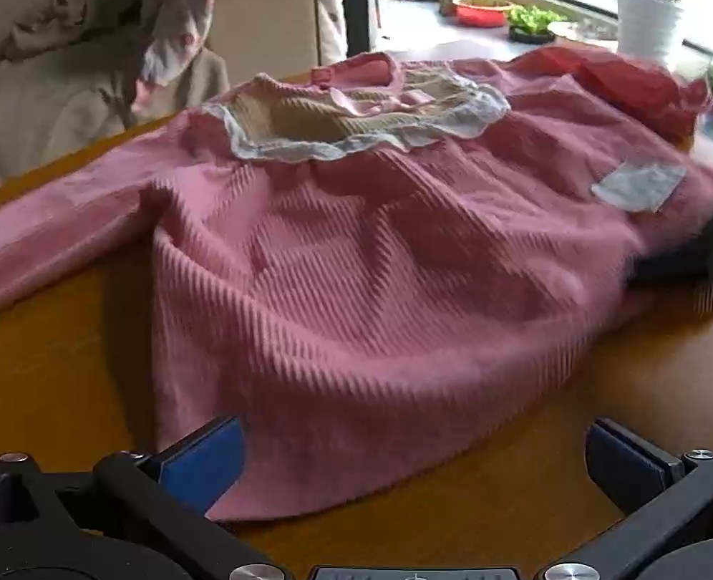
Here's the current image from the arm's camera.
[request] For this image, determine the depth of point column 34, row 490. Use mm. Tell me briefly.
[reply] About 78 mm.
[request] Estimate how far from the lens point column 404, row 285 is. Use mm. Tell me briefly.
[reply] Depth: 263 mm.
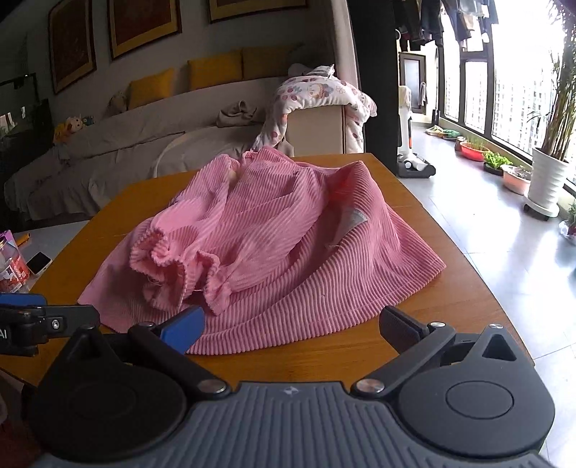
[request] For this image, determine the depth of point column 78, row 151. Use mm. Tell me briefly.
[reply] About 1646 mm.
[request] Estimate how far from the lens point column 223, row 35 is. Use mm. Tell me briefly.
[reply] Depth: 1401 mm.
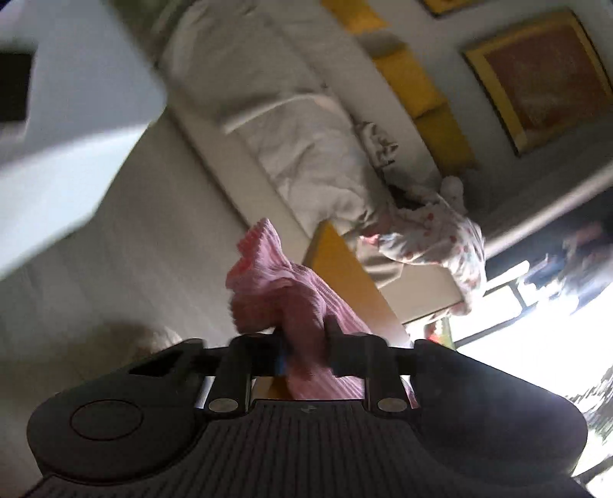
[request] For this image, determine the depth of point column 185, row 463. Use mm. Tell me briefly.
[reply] About 44 mm.
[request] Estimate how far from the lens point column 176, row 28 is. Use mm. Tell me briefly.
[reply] Depth: 652 mm.
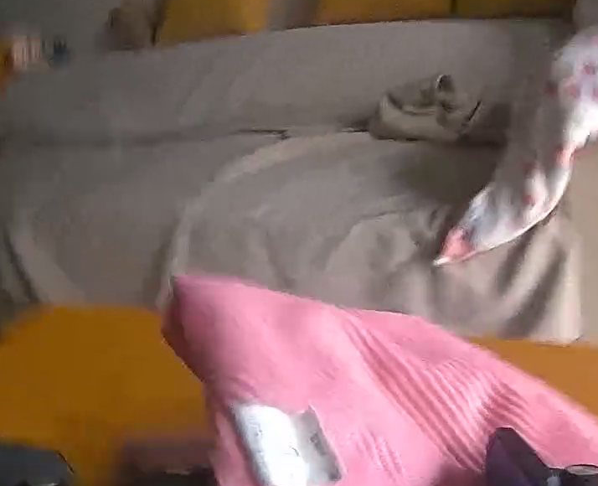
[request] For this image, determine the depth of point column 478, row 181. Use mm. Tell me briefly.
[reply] About 1017 mm.
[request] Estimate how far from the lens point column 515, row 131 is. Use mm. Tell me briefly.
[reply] Depth: 837 mm.
